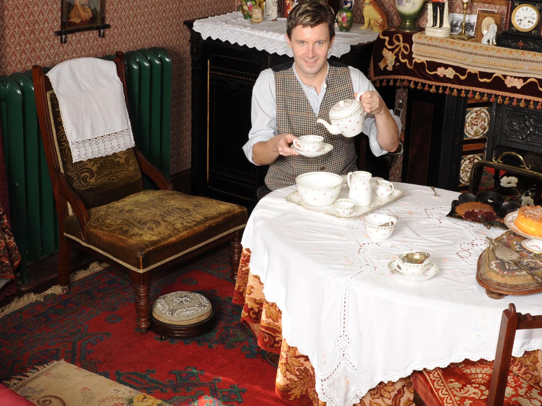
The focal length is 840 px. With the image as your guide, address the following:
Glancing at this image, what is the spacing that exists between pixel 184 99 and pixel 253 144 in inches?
88.5

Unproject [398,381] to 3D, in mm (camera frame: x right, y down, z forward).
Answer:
(465, 647, 3077)

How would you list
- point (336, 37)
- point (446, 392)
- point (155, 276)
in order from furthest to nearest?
1. point (336, 37)
2. point (155, 276)
3. point (446, 392)

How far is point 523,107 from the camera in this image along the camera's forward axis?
17.1 ft

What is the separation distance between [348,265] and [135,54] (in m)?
2.88

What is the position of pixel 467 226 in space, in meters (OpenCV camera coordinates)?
(0.83, 0.10, 3.50)

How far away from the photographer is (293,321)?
3268 mm

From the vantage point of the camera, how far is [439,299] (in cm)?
290

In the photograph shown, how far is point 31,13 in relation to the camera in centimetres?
485

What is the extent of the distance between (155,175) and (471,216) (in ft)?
7.22

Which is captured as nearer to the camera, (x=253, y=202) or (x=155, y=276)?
(x=155, y=276)

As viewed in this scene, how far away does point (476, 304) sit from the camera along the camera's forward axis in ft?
9.38

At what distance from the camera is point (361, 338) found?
120 inches

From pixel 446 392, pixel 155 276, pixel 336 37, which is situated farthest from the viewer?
pixel 336 37

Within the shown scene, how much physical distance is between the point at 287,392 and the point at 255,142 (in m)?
1.23

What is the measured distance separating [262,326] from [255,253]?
12.2 inches

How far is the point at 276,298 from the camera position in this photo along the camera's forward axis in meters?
3.37

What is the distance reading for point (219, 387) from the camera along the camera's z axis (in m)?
3.96

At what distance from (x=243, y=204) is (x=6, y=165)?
1734mm

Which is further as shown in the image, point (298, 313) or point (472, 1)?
point (472, 1)

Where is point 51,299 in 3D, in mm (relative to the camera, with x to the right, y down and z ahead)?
(-1220, 534, 4755)

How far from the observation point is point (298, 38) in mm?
3806

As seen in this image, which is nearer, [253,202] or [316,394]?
[316,394]
